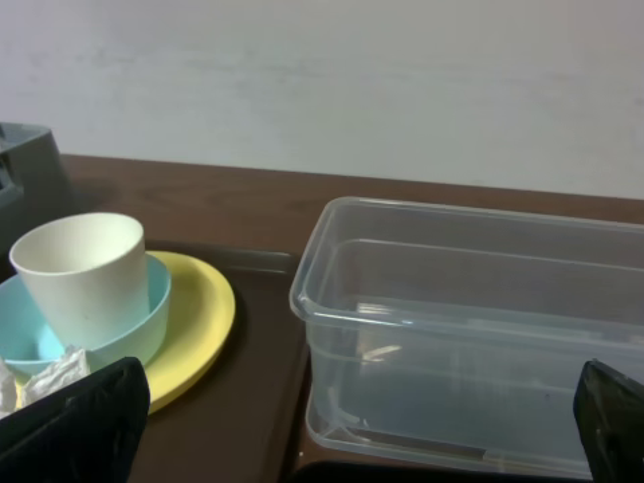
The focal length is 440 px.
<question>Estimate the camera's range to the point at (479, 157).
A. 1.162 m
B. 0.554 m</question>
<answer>B.</answer>
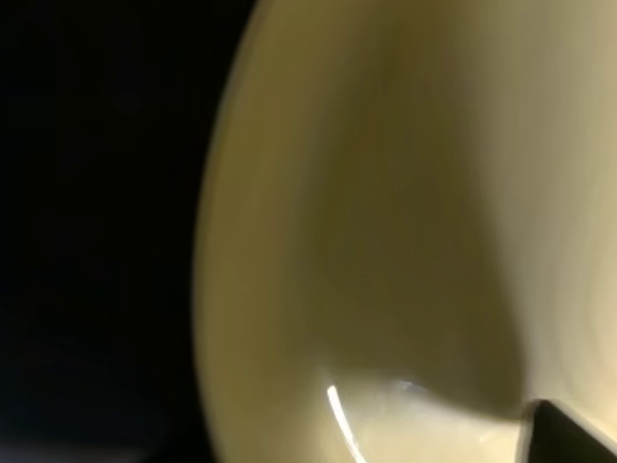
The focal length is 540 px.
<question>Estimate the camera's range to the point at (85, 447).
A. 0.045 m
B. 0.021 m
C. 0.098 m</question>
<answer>C.</answer>
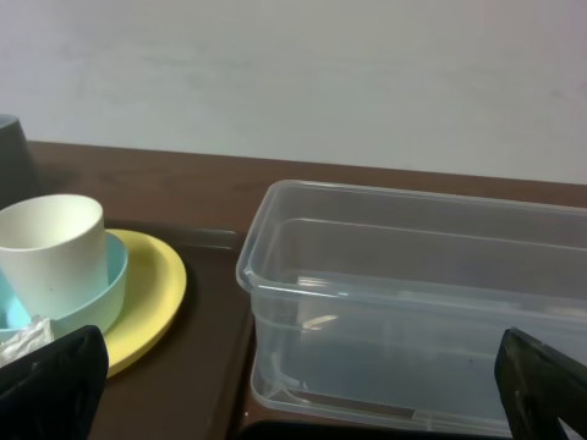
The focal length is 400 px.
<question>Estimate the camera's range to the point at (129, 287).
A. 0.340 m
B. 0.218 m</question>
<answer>A.</answer>
